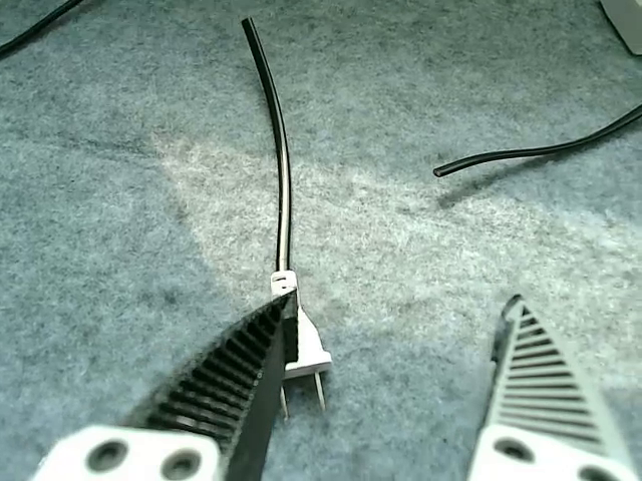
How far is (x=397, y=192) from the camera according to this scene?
195 mm

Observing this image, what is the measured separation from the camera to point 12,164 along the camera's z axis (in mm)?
194

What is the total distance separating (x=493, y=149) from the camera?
0.208m

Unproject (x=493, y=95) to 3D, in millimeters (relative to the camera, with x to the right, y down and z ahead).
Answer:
(84, -71, 223)

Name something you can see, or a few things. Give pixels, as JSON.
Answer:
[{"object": "white two-prong plug", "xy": [302, 352]}]

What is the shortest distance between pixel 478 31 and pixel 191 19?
0.502ft

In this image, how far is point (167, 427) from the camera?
0.259 ft

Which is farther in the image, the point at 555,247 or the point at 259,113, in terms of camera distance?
the point at 259,113

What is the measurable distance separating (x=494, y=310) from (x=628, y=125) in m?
0.125

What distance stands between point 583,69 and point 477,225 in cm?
11.7

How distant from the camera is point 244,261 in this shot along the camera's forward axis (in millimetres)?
178

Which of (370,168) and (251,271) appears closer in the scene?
(251,271)

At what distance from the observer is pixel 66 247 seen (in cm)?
17.8

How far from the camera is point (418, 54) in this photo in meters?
0.234

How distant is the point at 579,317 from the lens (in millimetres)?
174

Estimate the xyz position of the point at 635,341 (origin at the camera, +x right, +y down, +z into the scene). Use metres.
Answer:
(0.118, 0.038, 0.171)

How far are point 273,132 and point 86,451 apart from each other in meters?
0.160

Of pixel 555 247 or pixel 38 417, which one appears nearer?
pixel 38 417
